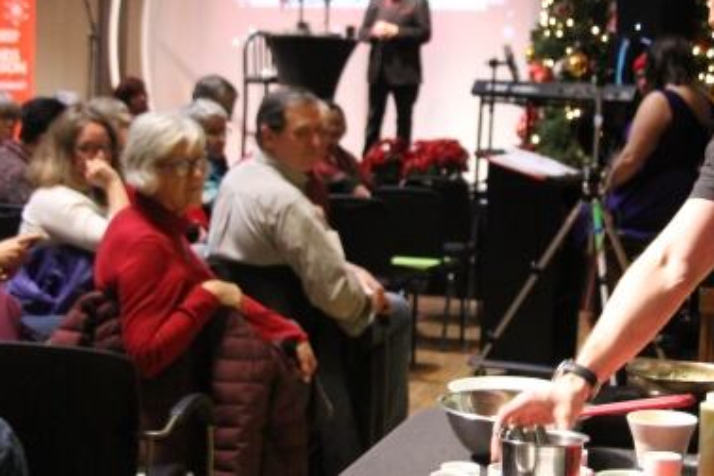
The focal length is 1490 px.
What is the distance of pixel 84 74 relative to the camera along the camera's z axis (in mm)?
14462

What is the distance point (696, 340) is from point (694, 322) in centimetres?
9

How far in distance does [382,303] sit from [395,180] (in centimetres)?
522

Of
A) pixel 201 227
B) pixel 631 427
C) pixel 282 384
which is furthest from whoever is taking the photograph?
pixel 201 227

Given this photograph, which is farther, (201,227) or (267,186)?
(201,227)

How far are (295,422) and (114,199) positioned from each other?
1.22m

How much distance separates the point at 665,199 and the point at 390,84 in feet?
18.8

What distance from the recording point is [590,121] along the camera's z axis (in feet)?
28.6

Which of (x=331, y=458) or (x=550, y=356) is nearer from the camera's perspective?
(x=331, y=458)

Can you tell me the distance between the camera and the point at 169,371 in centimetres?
364

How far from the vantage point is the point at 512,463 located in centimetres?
170

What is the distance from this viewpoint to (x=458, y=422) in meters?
2.06

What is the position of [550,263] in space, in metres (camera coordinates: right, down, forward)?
(0.87, 0.12, 6.64)

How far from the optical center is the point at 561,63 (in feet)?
34.2

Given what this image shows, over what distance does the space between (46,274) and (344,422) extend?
989 millimetres

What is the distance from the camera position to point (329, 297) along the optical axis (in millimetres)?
4471

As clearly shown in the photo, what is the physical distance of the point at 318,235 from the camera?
14.6 ft

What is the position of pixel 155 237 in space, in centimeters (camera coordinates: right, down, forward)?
(-49, 0, 372)

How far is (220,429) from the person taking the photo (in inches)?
147

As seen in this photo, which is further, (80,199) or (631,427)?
(80,199)

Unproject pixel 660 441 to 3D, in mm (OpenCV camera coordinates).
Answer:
(420, 282, 2054)

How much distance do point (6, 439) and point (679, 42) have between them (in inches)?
150

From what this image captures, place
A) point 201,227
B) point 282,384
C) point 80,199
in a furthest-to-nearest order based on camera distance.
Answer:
point 201,227
point 80,199
point 282,384
